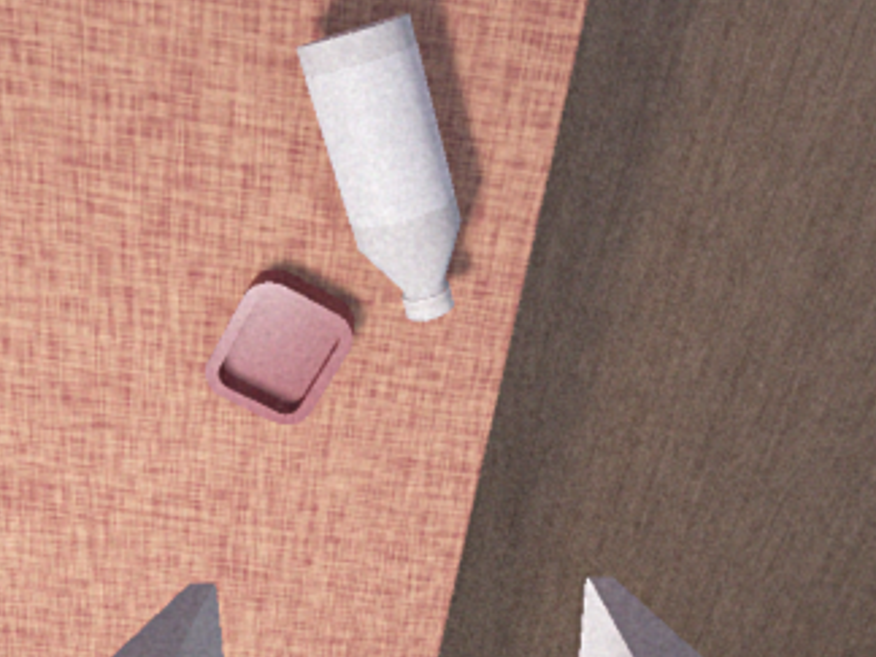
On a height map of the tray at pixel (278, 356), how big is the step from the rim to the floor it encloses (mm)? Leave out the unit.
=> 17
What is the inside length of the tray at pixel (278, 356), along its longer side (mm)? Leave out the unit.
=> 74
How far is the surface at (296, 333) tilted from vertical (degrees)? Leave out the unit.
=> 90
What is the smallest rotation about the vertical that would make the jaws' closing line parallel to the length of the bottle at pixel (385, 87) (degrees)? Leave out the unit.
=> 75
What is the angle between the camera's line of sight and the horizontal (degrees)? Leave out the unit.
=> 65
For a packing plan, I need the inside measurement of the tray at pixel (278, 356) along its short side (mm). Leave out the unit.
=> 58
